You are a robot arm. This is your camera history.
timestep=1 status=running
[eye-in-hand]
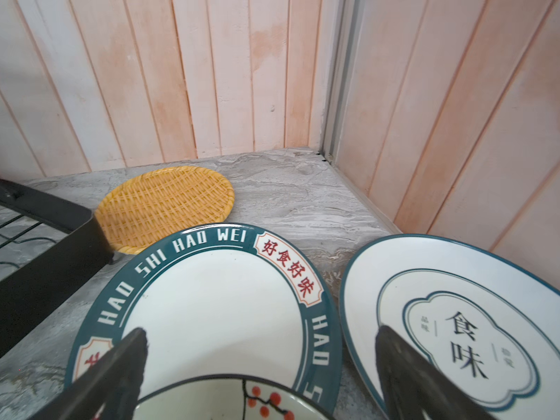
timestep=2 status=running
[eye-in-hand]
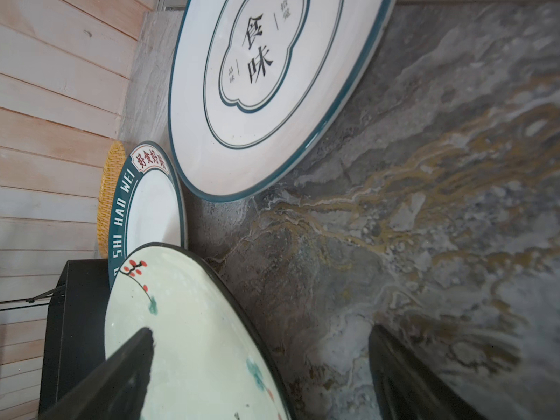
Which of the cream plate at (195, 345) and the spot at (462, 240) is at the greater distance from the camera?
the cream plate at (195, 345)

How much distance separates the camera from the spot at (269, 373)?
approx. 101 millimeters

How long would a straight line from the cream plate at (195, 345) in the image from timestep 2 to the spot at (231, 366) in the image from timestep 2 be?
approx. 36 millimeters

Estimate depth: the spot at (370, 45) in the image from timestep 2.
approx. 92 millimeters

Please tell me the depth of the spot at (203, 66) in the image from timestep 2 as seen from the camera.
approx. 204 millimeters

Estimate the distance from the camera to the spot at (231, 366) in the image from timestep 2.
approx. 134 millimeters

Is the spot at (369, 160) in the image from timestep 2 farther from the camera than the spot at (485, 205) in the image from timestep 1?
no

